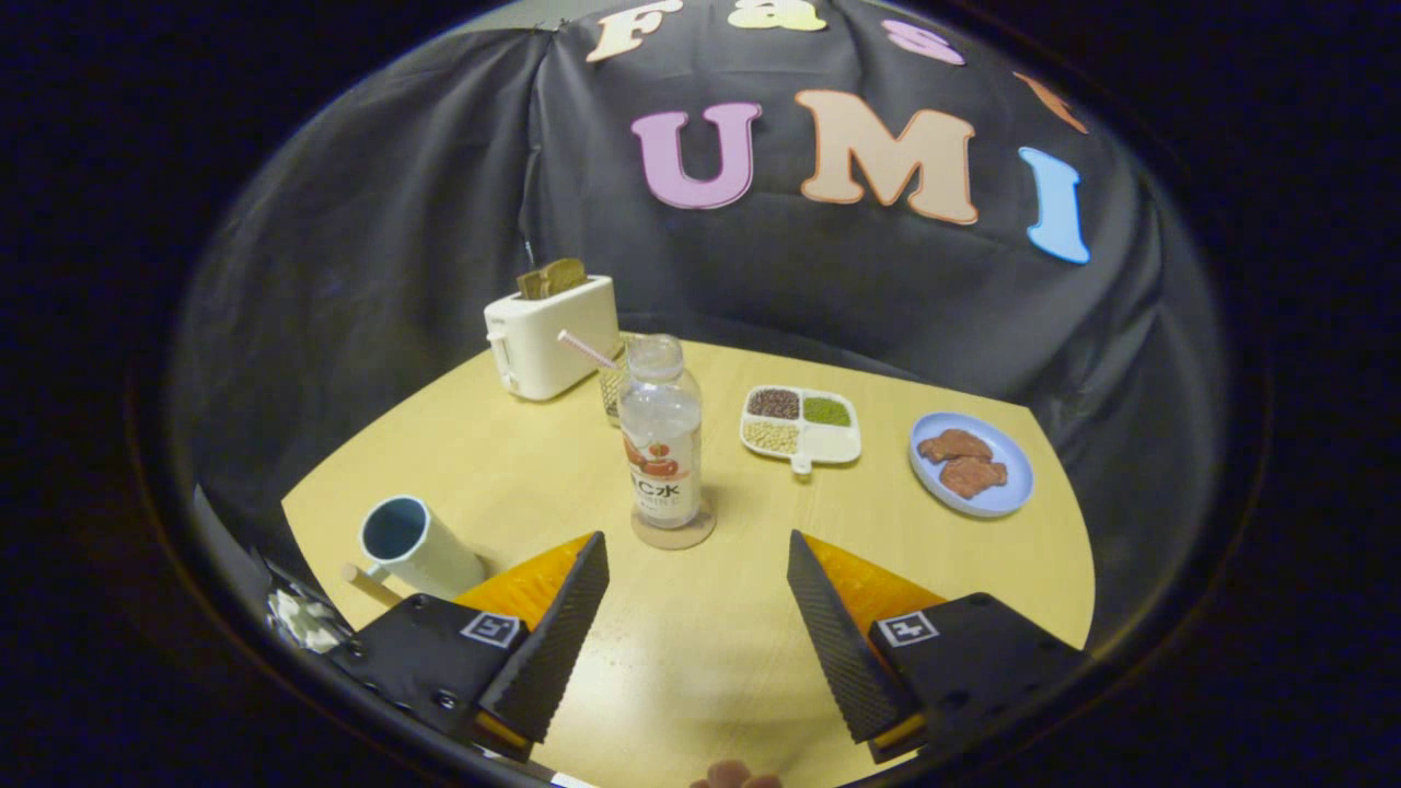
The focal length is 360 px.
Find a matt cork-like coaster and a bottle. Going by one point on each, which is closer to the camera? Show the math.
Matt cork-like coaster: at (673, 537), depth ~ 32.7 cm
Bottle: at (661, 433), depth ~ 24.8 cm
Comparison: 24.8 < 32.7
Closer: bottle
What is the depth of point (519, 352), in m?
0.461
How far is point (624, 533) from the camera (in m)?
0.334
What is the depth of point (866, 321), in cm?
65.6
